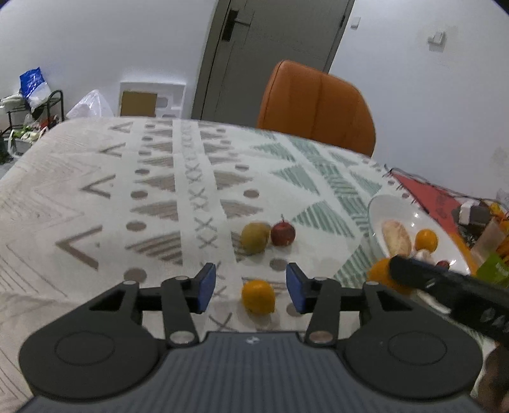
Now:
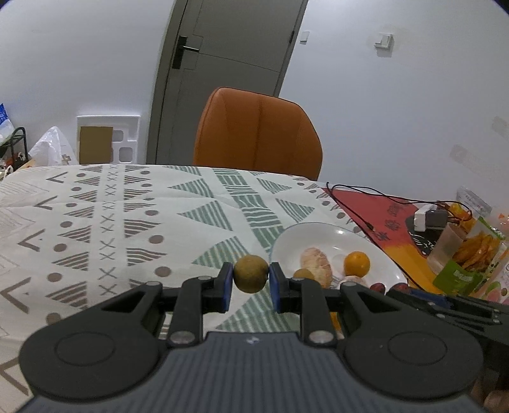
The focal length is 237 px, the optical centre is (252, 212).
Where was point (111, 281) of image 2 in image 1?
[210, 233]
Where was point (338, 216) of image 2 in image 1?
[403, 196]
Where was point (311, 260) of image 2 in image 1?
[393, 231]
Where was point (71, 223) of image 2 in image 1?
[147, 171]
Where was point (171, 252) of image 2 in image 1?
[269, 207]
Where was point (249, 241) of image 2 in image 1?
[337, 206]
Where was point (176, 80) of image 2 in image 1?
[225, 52]
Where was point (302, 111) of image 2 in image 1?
[359, 94]
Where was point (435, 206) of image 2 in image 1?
[477, 203]
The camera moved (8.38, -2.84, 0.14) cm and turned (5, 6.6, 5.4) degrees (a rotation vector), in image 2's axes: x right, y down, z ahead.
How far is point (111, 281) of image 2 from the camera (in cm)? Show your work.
Match in image 1: (210, 233)
Lens distortion: too large to triangulate
Estimated depth ≈ 20.1 cm
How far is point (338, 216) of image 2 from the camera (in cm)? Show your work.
Match in image 1: (403, 196)
Lens distortion: too large to triangulate
Estimated depth ≈ 43.0 cm
